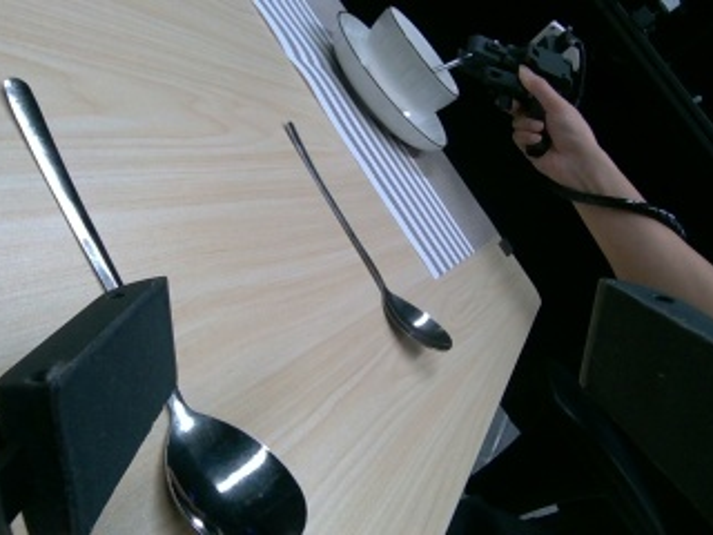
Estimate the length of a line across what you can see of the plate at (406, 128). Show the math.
Actual size ≈ 15.2 cm
Opposite edges: (337, 29), (431, 151)
Apparent size = √((431 − 337)² + (151 − 29)²) = 154 px
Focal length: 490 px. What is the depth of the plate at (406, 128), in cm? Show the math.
Distance = focal length × actual size ÷ apparent size = 490 × 15.2 ÷ 154 = 48.4 cm
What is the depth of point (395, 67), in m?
0.465
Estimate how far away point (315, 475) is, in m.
0.185
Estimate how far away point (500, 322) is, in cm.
44.9
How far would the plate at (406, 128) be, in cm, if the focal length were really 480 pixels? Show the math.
Distance = focal length × actual size ÷ apparent size = 480 × 15.2 ÷ 154 = 47.4 cm
